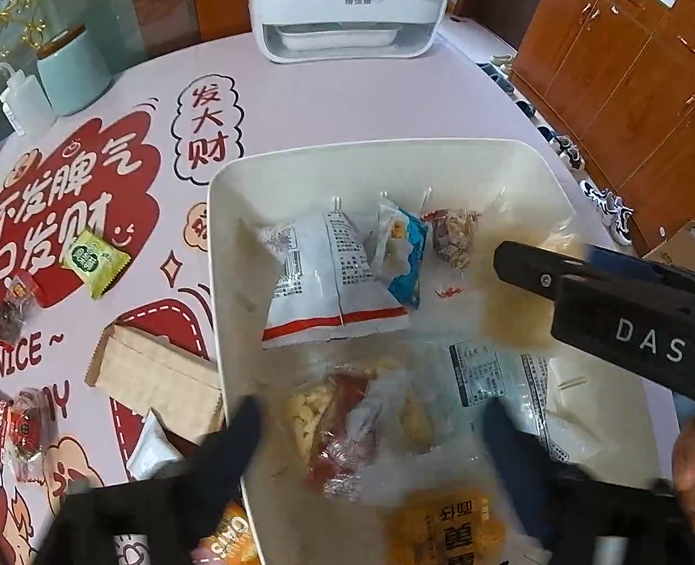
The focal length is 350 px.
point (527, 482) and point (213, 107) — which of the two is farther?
point (213, 107)

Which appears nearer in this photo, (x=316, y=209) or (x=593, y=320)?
(x=593, y=320)

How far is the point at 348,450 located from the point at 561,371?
7.16 inches

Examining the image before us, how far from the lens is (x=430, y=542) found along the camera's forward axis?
14.5cm

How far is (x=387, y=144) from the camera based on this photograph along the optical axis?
0.712 ft

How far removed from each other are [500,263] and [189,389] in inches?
8.10

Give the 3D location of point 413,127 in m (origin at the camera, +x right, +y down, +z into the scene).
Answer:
(0.071, -0.174, 0.352)

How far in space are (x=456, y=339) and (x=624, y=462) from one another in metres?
0.160

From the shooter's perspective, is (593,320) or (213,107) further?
(213,107)

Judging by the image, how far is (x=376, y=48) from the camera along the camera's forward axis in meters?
0.405

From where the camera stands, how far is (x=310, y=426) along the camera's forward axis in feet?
0.623

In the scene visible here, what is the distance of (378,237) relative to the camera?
245 millimetres

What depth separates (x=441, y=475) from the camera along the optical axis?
16.3 cm

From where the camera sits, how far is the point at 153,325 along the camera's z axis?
242 mm

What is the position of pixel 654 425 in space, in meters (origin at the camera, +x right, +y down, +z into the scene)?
(0.313, 0.138, 0.223)

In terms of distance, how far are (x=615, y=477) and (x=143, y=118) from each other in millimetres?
606

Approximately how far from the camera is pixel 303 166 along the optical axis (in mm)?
218
